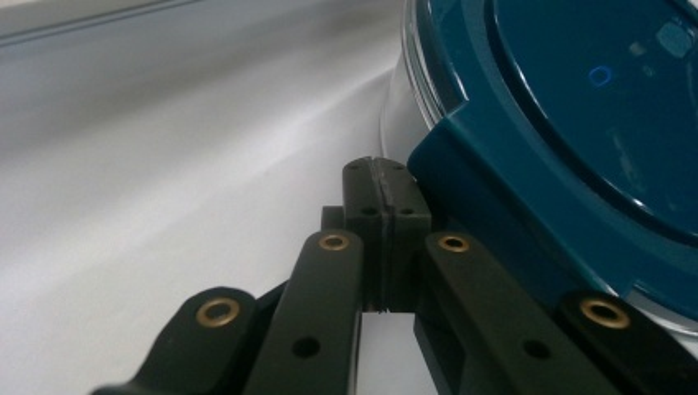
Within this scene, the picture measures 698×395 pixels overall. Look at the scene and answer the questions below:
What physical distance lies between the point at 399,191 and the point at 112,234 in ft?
0.285

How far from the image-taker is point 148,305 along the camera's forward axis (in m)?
0.103

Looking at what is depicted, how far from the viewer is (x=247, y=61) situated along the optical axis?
0.150 metres

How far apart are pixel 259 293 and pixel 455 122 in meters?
0.078

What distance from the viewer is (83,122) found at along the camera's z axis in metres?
0.118

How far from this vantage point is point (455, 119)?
0.266 feet

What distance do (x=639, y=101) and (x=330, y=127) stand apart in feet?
0.332

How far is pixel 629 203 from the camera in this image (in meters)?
0.081

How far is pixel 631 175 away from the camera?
3.28 inches

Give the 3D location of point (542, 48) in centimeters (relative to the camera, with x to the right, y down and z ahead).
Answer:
(5.0, -3.8, 9.1)

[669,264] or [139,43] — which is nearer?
[669,264]

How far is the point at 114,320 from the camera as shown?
0.098 metres

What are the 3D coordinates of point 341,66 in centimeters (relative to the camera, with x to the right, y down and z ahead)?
(-0.3, -6.1, 16.6)

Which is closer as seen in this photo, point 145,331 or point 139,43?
point 145,331

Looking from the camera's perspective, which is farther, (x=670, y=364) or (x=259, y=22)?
(x=259, y=22)

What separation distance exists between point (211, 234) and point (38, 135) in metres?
0.062

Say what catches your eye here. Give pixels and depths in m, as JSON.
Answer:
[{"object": "lid clip", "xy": [469, 198], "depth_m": 0.086}]

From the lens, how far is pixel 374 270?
0.084m
